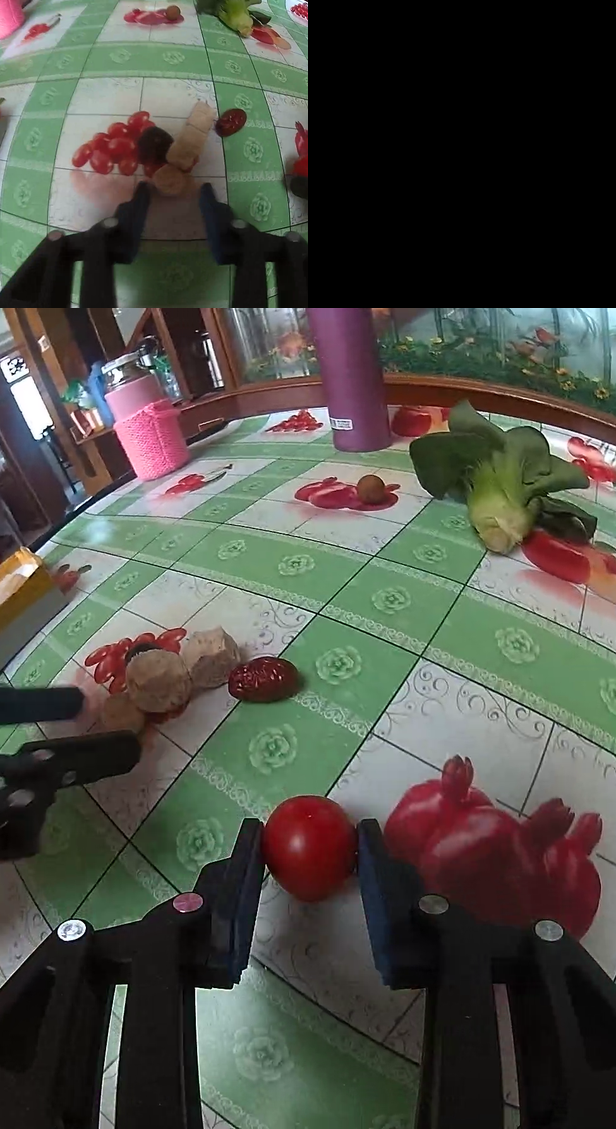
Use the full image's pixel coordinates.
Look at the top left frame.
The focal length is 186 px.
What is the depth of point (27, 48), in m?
0.19
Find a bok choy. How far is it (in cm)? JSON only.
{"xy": [232, 3], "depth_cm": 20.5}
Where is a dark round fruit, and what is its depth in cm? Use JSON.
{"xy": [154, 143], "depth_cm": 12.2}
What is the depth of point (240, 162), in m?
0.14
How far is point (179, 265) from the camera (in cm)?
10.6
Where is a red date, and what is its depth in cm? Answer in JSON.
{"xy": [230, 122], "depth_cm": 14.2}
